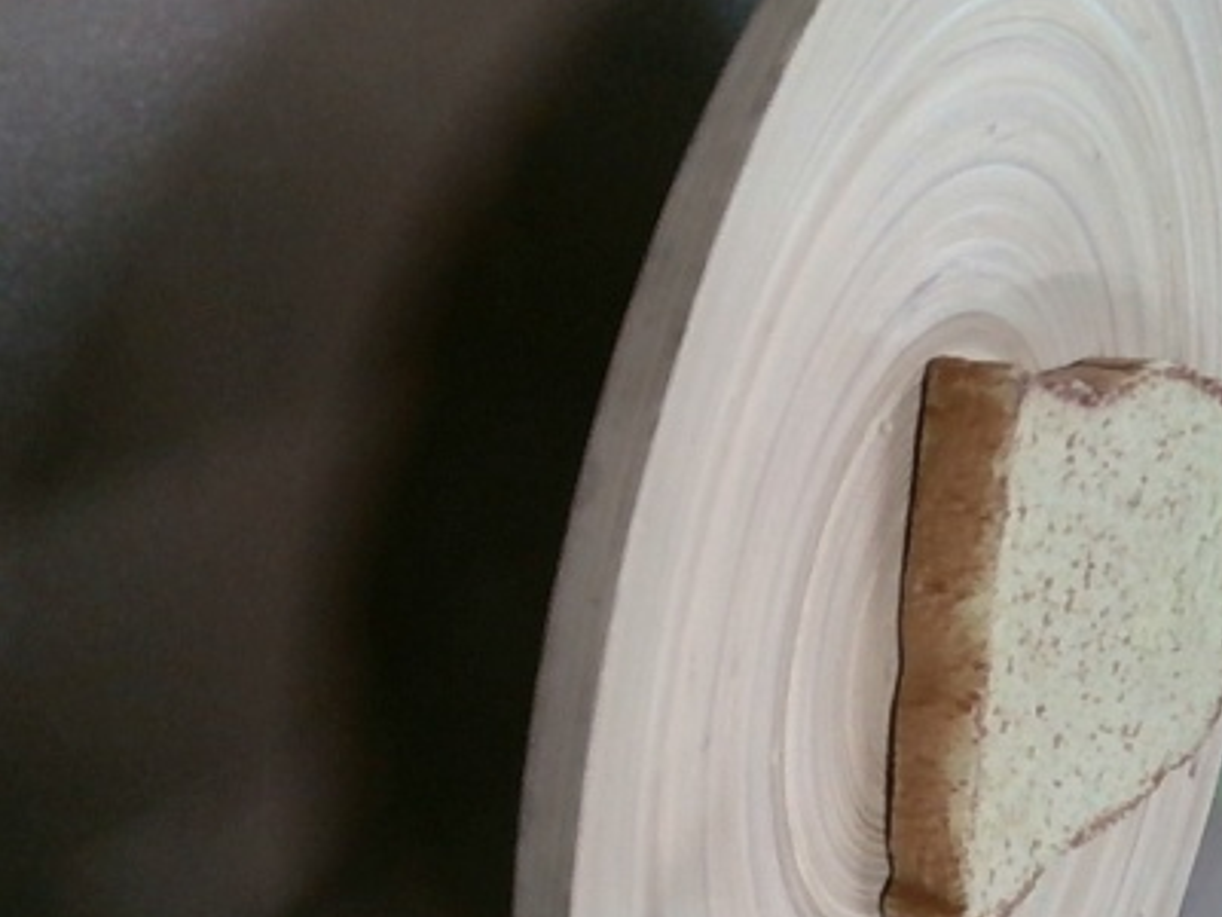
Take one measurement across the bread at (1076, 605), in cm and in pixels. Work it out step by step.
Real size ≈ 10.8 cm
Edges: (1057, 856), (1095, 362)
Size in the image = √((1095 - 1057)² + (856 - 362)²) = 495 px
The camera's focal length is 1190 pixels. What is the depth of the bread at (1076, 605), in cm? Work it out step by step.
Distance = focal length · real size / size in the image = 1190 · 10.8 / 495 = 26.0 cm
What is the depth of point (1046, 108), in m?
0.22
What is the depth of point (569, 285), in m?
0.18
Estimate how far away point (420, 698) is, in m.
0.16
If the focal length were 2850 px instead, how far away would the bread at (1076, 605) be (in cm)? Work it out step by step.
Distance = focal length · real size / size in the image = 2850 · 10.8 / 495 = 62.2 cm
